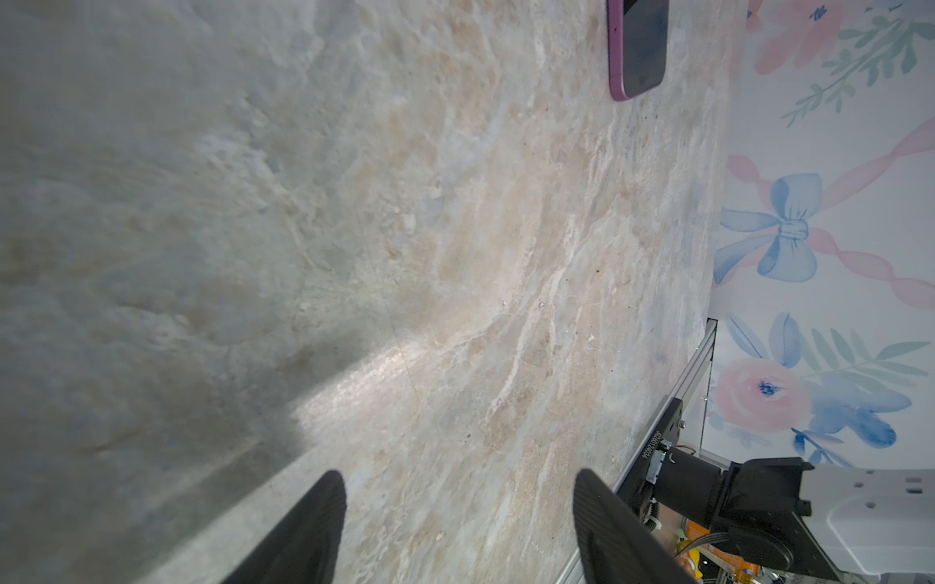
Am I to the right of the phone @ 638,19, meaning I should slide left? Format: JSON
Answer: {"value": false}
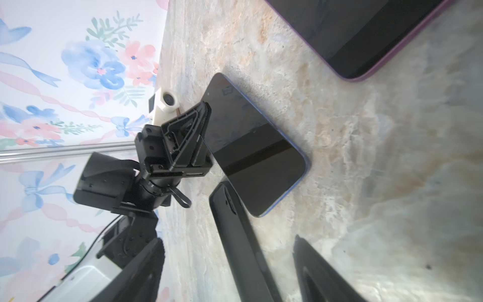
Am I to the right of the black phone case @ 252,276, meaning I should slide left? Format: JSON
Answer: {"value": false}
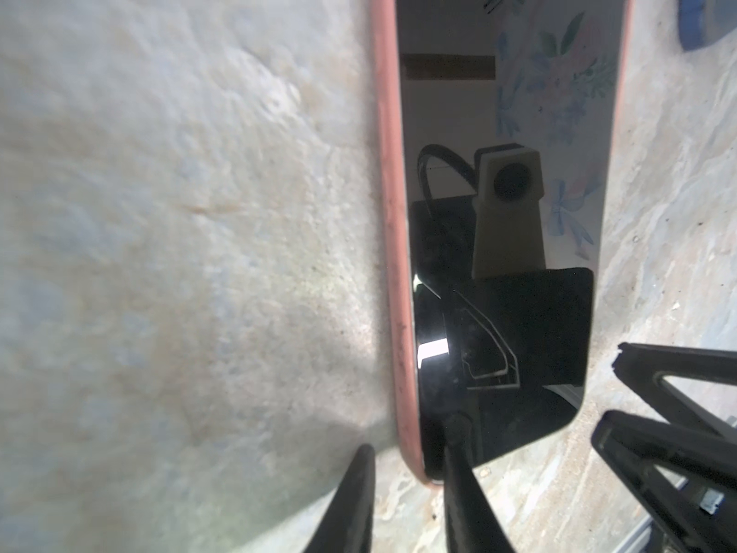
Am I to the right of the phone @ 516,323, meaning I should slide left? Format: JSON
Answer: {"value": false}
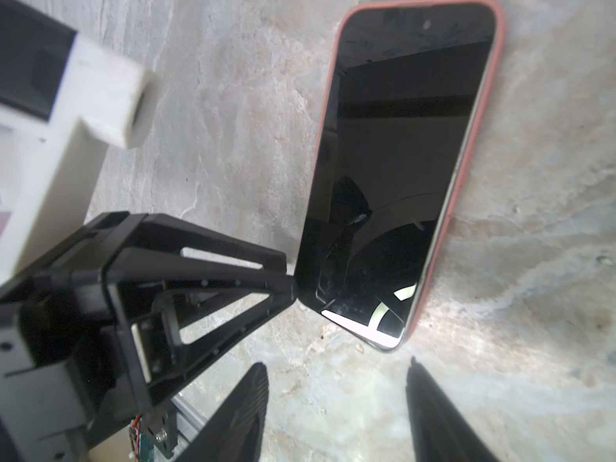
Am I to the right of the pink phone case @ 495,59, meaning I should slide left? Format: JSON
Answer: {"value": false}
